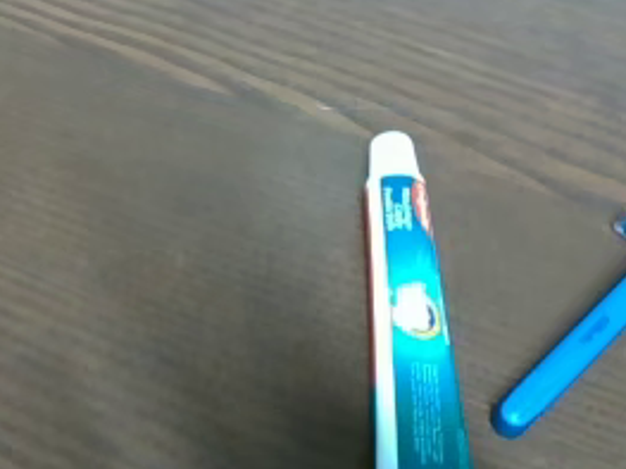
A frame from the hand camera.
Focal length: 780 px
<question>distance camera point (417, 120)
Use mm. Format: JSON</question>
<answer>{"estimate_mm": 327}</answer>
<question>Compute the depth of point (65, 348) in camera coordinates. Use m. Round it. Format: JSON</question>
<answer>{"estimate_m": 0.23}</answer>
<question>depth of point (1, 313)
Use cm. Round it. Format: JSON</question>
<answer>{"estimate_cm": 24}</answer>
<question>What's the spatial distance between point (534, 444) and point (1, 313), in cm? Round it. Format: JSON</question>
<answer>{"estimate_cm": 17}</answer>
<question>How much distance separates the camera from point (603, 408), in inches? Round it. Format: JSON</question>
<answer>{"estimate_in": 10}</answer>
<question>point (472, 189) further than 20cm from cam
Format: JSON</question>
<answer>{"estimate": true}</answer>
